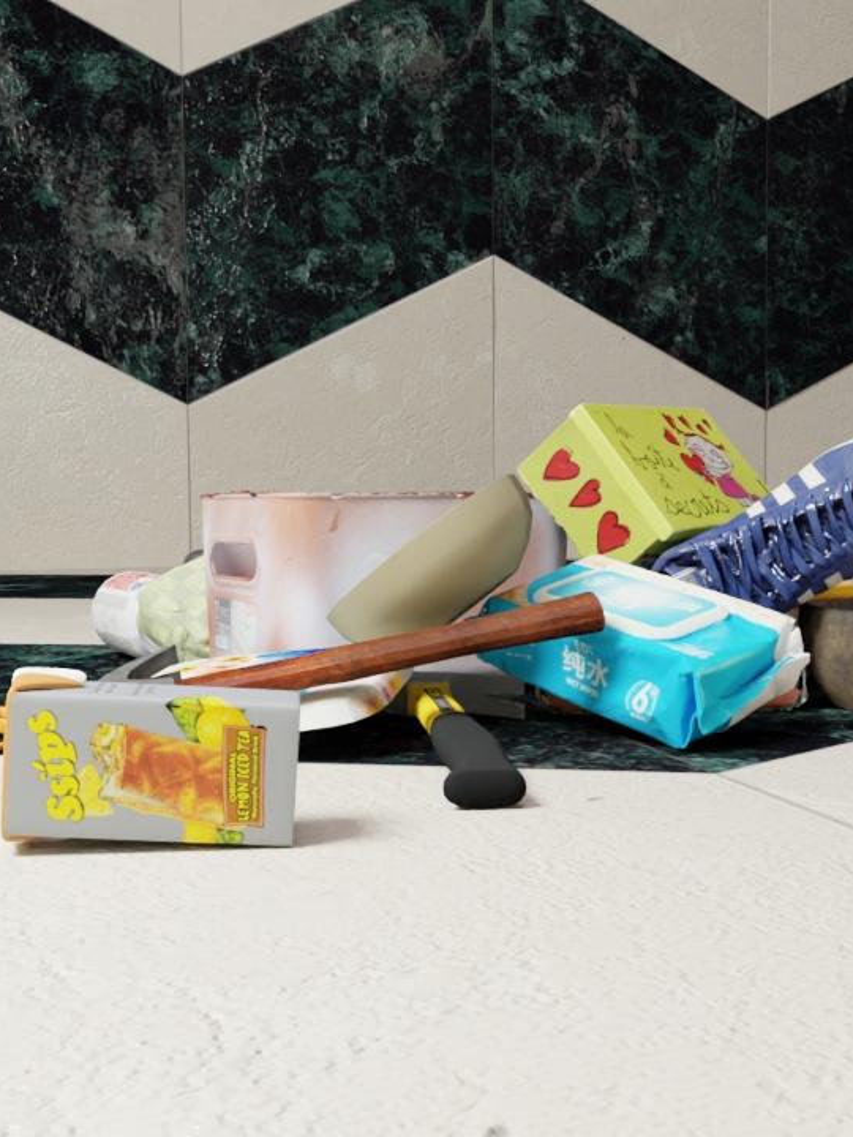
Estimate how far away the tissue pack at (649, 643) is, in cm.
92.7
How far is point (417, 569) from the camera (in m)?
0.901
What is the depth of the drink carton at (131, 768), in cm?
63.6
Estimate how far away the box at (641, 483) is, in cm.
111.2
